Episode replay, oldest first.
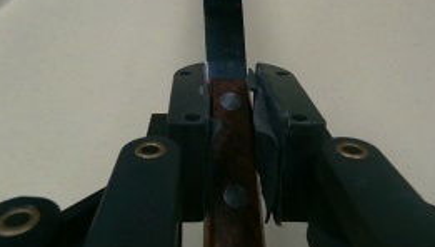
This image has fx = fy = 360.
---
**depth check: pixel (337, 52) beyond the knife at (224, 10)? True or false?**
True.

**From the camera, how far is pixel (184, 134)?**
Around 0.081 m.

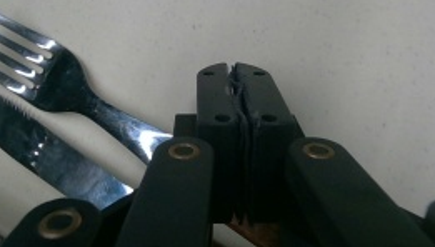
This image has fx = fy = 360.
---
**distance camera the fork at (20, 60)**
Around 0.134 m.

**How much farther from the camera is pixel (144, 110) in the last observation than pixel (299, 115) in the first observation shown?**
0.035 m.

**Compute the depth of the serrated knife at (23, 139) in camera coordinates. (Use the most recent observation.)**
Around 0.124 m.

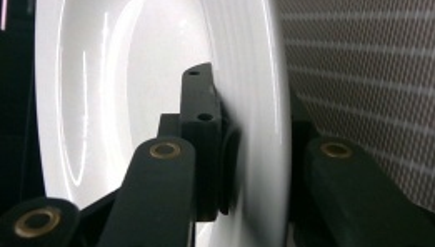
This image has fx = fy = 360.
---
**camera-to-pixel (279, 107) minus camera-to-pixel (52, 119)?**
Around -0.154 m.

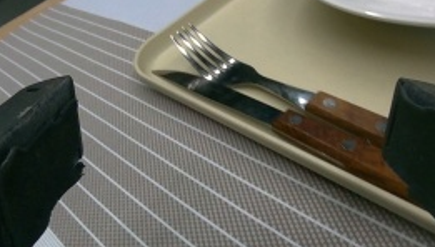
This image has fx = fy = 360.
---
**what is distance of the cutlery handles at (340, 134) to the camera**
Around 0.161 m.

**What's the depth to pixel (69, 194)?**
Around 0.191 m.

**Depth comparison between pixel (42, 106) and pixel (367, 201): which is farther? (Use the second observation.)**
Pixel (42, 106).

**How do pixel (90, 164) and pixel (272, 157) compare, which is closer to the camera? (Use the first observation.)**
Pixel (272, 157).

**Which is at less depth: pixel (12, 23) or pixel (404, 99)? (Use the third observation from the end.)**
Pixel (404, 99).

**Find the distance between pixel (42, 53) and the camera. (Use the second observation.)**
Around 0.132 m.

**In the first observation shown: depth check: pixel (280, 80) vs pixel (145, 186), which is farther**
Pixel (280, 80).

